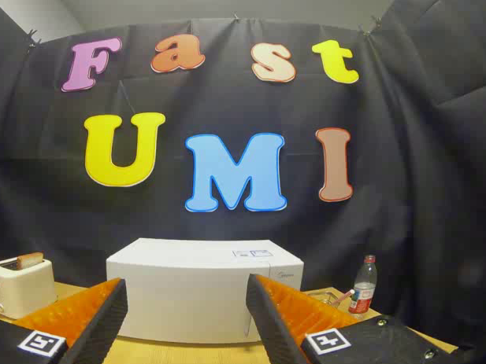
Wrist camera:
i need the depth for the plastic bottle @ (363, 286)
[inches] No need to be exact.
22
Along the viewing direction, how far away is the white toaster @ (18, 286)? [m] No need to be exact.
0.36
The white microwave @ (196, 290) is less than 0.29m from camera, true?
no
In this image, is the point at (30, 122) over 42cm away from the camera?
yes
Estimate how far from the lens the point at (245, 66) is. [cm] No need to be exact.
93
